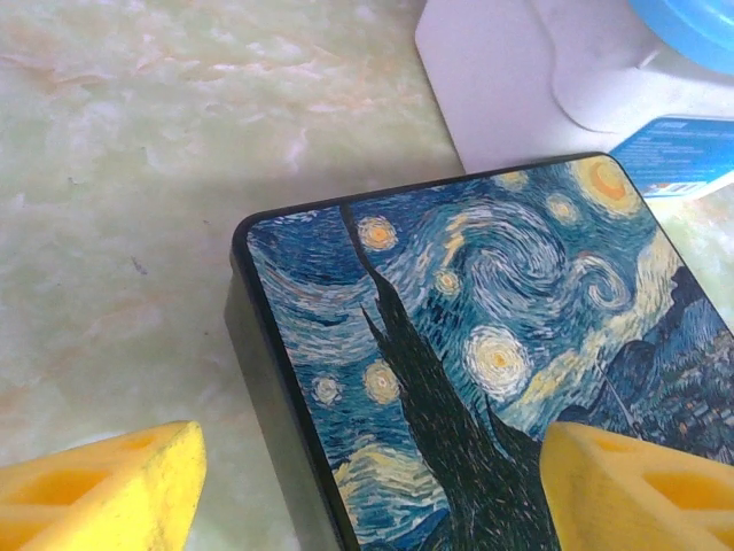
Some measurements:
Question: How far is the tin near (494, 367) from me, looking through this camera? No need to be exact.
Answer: 0.19m

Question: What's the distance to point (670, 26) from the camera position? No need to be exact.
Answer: 0.19m

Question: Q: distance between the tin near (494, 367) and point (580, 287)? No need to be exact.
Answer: 0.07m

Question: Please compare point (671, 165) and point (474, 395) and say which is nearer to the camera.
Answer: point (474, 395)

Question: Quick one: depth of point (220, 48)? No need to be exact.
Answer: 0.32m

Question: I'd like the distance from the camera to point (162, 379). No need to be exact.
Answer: 0.22m

